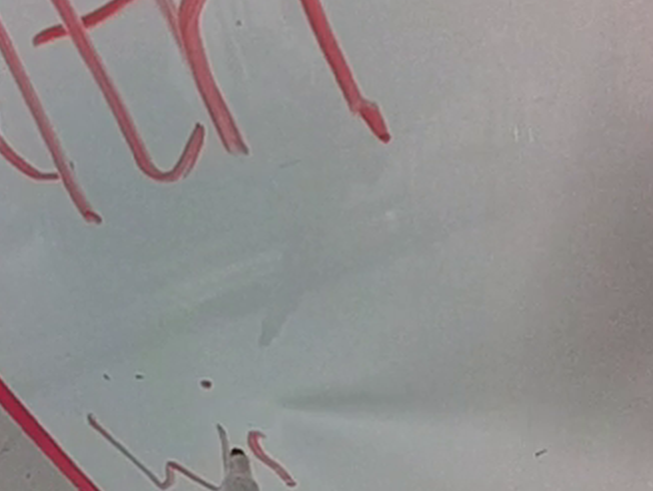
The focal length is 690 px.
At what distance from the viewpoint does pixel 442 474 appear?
16.1 cm

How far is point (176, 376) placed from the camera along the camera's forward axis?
0.15 metres

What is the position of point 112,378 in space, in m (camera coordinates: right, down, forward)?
(-0.049, 0.030, 0.150)

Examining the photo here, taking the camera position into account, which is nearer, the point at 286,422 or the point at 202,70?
the point at 202,70

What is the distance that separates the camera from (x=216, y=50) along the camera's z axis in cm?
9.6

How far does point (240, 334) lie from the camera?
13.6 cm

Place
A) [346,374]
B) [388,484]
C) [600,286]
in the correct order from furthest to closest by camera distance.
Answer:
1. [388,484]
2. [346,374]
3. [600,286]

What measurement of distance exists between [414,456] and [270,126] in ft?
0.30

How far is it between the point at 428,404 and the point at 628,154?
0.228ft

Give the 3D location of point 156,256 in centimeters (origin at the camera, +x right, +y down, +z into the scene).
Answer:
(-3.1, 0.2, 12.4)

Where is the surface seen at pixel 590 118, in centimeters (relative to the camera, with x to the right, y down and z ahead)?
(3.9, -1.9, 9.7)

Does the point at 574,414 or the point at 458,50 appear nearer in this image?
the point at 458,50

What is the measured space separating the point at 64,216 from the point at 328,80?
55 mm

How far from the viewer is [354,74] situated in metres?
0.10

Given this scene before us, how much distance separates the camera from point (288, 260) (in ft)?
0.40

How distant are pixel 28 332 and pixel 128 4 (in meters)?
0.08

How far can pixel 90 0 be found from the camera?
0.09 m

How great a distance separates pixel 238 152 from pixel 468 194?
3.7 cm

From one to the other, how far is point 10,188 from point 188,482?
99 millimetres

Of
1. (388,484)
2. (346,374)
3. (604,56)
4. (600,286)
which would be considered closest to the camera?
(604,56)

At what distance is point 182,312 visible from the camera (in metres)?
0.13

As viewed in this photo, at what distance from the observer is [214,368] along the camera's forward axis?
0.14 meters

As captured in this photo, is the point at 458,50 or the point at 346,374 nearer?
the point at 458,50
